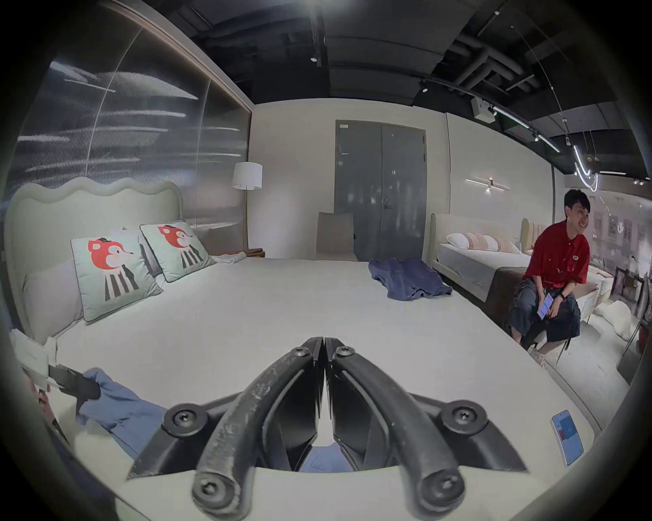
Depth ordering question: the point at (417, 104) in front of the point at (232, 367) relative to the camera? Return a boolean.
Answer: false
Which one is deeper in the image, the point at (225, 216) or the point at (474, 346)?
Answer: point at (225, 216)
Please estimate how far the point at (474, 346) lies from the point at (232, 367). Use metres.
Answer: 0.63
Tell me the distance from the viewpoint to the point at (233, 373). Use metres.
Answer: 0.34
